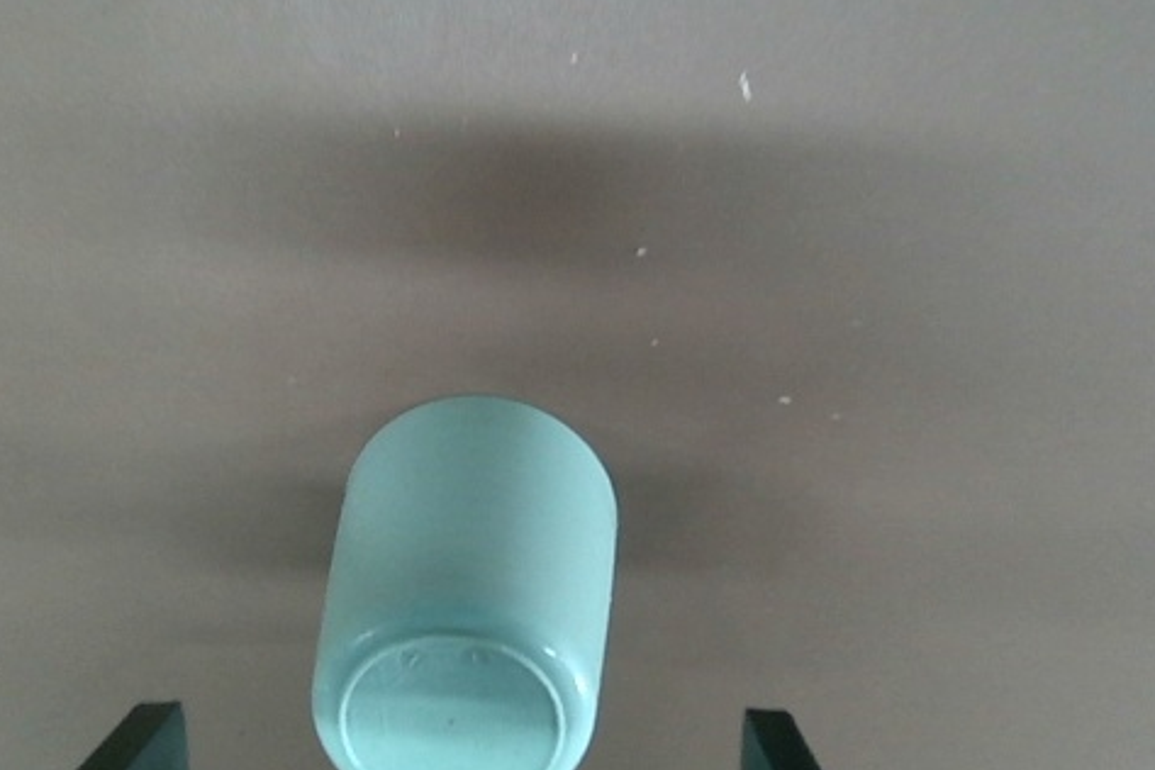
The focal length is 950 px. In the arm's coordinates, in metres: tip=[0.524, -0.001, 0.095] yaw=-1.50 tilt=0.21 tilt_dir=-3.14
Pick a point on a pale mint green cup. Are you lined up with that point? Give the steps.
Pale mint green cup: at (464, 642)
Where the gripper would land: (480, 679)
Error right in the picture ~ -0.002 m
Error up in the picture ~ 0.008 m
Picture right, in the arm's axes = (cos(yaw), sin(yaw)) = (cos(-1.50), sin(-1.50)) = (0.071, -0.997)
Picture up, in the arm's axes = (-sin(yaw), cos(yaw)) = (0.997, 0.071)
Move = error right * picture right + error up * picture up = -0.002 * (0.071, -0.997) + 0.008 * (0.997, 0.071) = (0.008, 0.003) m
Goal = tip + move = (0.524, -0.001) + (0.008, 0.003) = (0.532, 0.002) m
Length of the move = sqrt(0.008**2 + 0.003**2) = 0.009 m
Lined up (within 0.02 m)? 0.009 < 0.02, so yes
